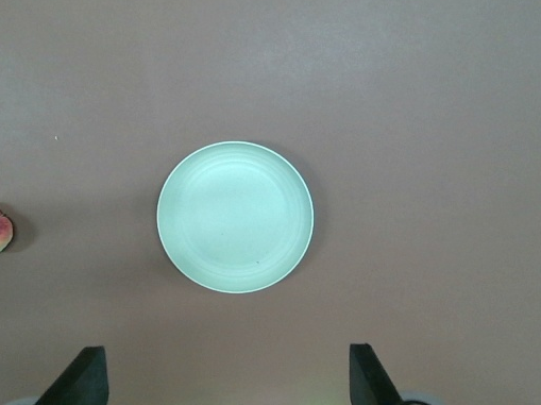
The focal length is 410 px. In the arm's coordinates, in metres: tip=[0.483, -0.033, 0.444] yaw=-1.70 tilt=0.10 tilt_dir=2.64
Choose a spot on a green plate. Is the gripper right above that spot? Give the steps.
Green plate: pixel (235, 216)
Spot straight below the gripper: (255, 181)
Offset right in the picture ≈ -0.031 m
Offset up in the picture ≈ -0.051 m
Picture right, in the arm's axes = (cos(yaw), sin(yaw)) = (cos(-1.70), sin(-1.70)) = (-0.129, -0.992)
Picture up, in the arm's axes = (-sin(yaw), cos(yaw)) = (0.992, -0.129)
Move = offset right × picture right + offset up × picture up = -0.031 × (-0.129, -0.992) + (-0.051) × (0.992, -0.129) = (-0.047, 0.037) m
Goal = tip + move = (0.483, -0.033) + (-0.047, 0.037) = (0.436, 0.004) m
Distance to move = √((-0.047)² + 0.037²) = 0.060 m
Lined up (within 0.02 m)? 0.060 ≥ 0.02, so no
